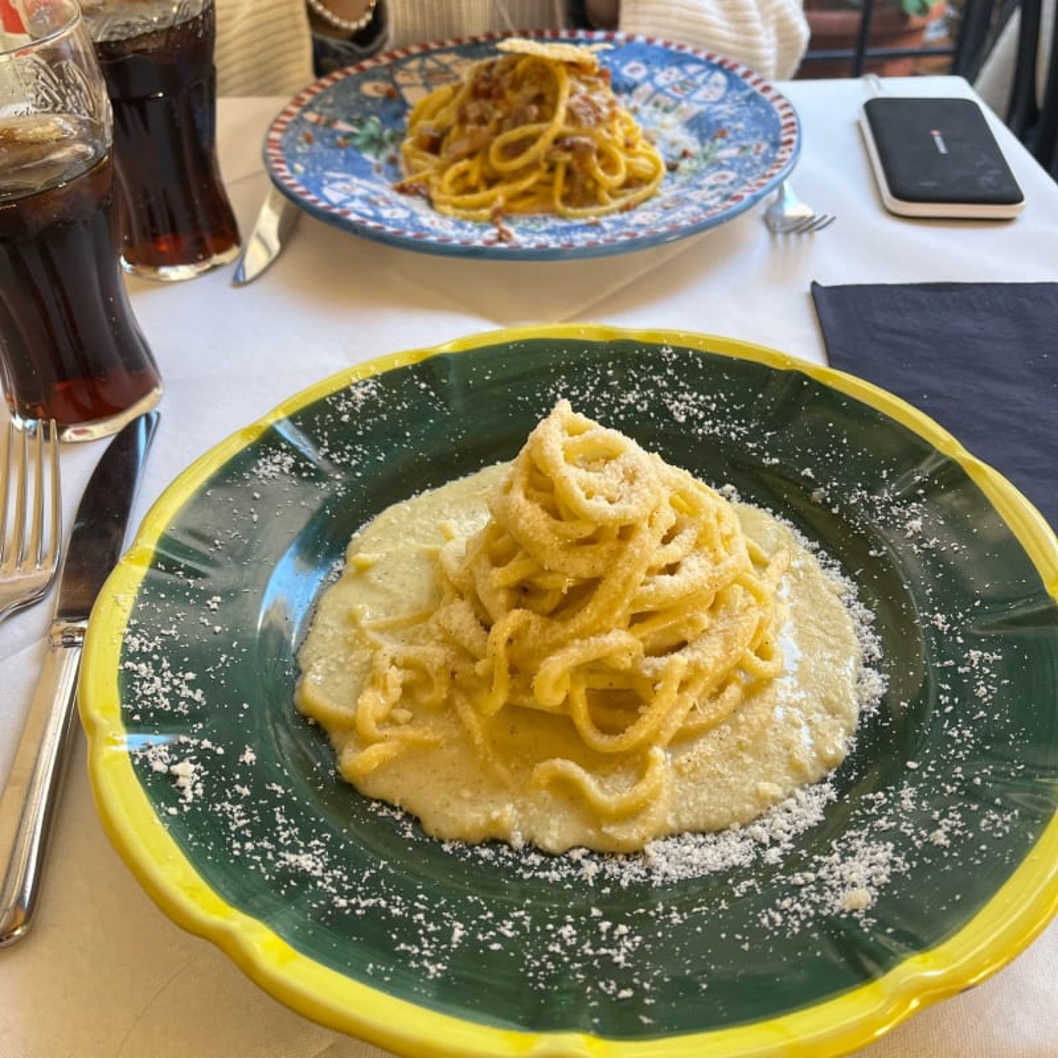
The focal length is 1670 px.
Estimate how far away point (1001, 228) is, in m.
0.85
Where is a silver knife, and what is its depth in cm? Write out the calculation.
Pixel: (266, 237)
Opposite edges: (241, 286), (286, 196)
Size in pixels = √((286 − 241)² + (286 − 196)²) = 101 px
Physical size ≈ 5.1 cm
Depth = focal length × physical size / size in pixels = 1670 × 5.1 / 101 = 84.3 cm
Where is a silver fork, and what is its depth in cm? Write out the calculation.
Pixel: (794, 214)
Opposite edges: (769, 206), (831, 224)
Size in pixels = √((831 − 769)² + (224 − 206)²) = 65 px
Physical size ≈ 3.3 cm
Depth = focal length × physical size / size in pixels = 1670 × 3.3 / 65 = 84.8 cm
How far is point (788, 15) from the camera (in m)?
1.06
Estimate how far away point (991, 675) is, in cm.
59.5
